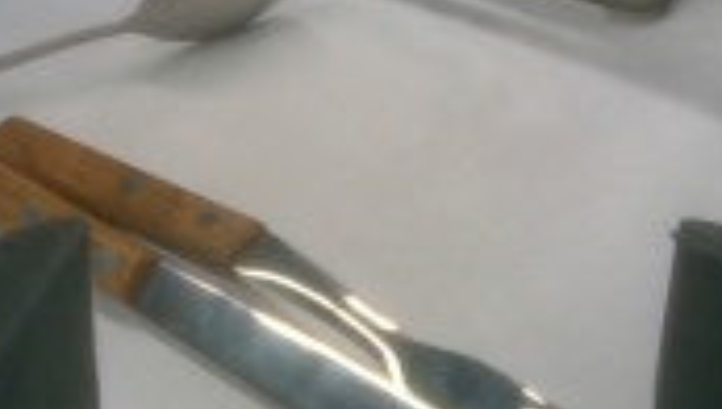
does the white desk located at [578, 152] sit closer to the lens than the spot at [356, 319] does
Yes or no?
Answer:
No.
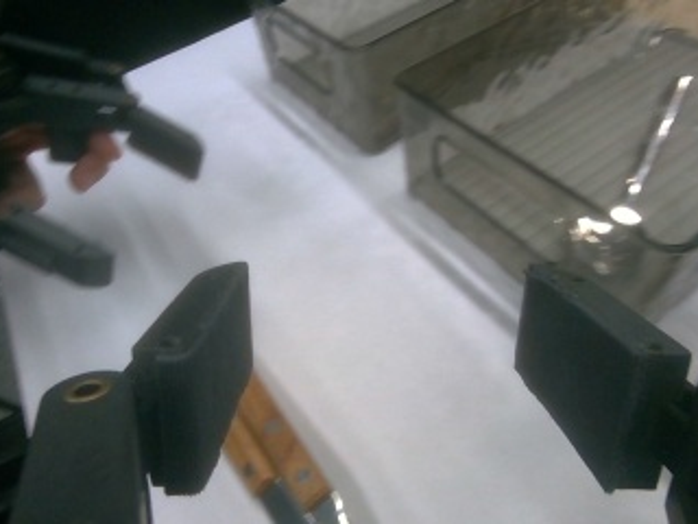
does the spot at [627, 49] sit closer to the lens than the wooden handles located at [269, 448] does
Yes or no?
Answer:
No.
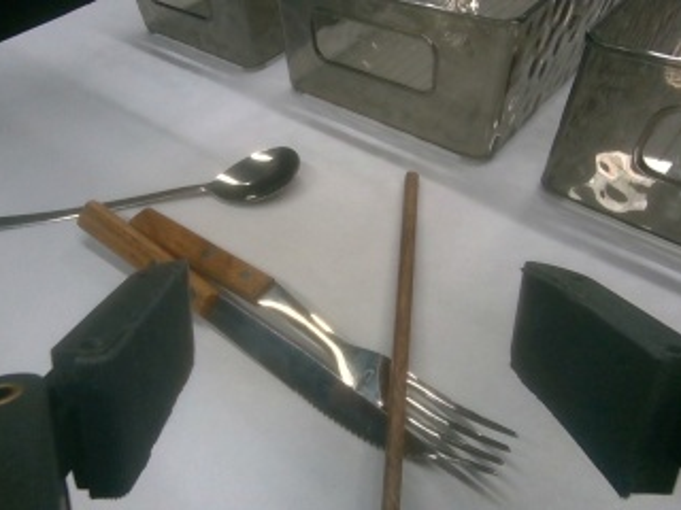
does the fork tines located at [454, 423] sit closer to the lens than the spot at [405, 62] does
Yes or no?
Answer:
Yes.
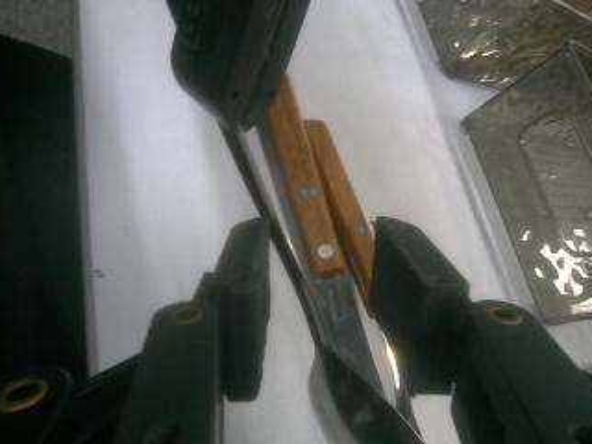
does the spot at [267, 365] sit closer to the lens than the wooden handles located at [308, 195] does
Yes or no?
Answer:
Yes.
